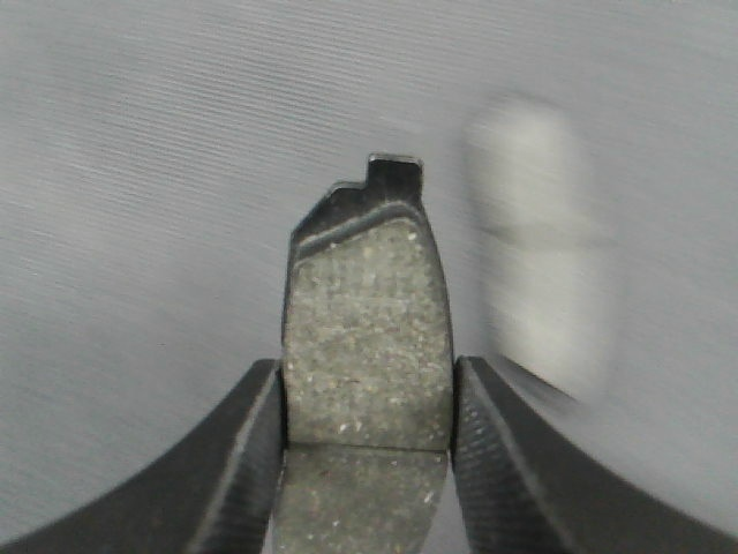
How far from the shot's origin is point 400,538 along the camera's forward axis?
0.12 metres

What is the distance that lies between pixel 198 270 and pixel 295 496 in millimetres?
143

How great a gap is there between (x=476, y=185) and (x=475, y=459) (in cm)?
14.6

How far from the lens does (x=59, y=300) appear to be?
0.816 ft

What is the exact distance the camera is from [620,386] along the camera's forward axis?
8.54 inches

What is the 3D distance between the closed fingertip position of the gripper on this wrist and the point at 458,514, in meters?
0.13

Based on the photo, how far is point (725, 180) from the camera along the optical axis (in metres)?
0.22

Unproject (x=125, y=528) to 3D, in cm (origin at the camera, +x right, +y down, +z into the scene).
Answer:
(-2.6, 2.9, 6.2)

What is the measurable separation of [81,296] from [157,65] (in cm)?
10.5

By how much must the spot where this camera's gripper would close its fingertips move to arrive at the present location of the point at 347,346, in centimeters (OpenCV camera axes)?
(-0.4, -1.3, -0.8)

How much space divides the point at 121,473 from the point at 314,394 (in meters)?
0.17

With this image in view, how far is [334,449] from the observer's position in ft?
0.38

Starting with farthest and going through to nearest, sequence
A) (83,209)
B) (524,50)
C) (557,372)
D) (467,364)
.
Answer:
(83,209) > (524,50) > (557,372) > (467,364)

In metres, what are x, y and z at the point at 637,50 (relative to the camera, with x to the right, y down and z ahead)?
(0.105, -0.081, 0.223)

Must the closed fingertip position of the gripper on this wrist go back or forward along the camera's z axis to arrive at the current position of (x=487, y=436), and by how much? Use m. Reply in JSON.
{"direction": "back", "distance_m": 0.028}

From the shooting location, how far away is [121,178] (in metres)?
0.25

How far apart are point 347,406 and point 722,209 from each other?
0.582 ft

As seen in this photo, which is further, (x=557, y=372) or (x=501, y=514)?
(x=557, y=372)

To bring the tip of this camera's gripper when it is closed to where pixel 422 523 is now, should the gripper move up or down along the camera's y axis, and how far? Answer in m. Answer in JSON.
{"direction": "down", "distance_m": 0.025}

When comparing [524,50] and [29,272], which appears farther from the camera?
[29,272]

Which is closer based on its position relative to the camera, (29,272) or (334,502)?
(334,502)

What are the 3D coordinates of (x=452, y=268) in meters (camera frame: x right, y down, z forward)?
(0.034, 0.004, 0.227)

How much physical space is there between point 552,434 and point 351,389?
4.1 cm

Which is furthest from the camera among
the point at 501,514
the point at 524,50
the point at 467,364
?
the point at 524,50

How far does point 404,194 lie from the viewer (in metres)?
0.12

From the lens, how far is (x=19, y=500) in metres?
0.25

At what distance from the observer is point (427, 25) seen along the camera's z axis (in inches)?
9.23
